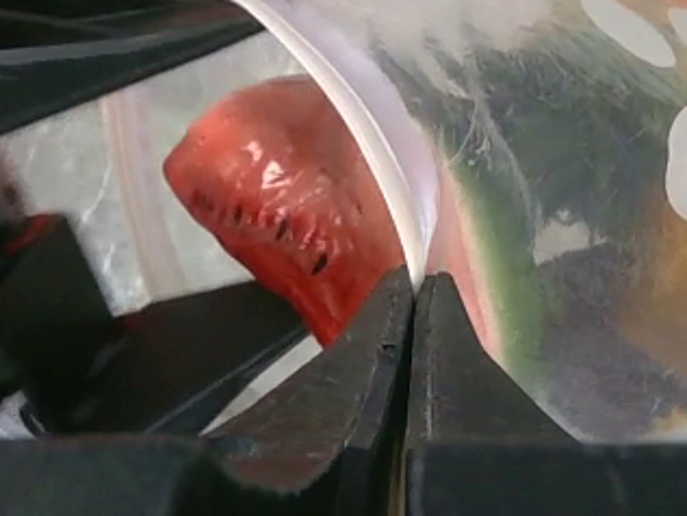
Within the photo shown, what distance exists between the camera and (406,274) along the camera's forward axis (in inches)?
5.55

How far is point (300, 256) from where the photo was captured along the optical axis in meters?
0.23

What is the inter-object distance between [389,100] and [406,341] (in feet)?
0.18

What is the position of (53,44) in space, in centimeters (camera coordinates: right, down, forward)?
(-6.3, -4.7, 19.1)

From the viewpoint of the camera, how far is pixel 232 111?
0.25 m

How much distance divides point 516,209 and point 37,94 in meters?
0.10

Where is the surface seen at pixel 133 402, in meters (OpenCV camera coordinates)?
(-0.054, 0.037, 0.233)

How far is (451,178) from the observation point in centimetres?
15.3

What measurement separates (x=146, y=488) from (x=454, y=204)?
0.12 m

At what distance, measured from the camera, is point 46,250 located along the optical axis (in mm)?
247

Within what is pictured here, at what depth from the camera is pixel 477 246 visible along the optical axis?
15.6 centimetres

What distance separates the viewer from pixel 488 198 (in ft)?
0.52

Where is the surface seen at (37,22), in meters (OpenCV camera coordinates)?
(-0.067, -0.052, 0.192)

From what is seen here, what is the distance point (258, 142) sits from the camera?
236 mm

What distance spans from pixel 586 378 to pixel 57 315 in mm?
148

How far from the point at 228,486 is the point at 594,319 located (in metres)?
0.14

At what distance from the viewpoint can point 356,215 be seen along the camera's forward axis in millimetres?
215

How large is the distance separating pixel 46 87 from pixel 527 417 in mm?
134
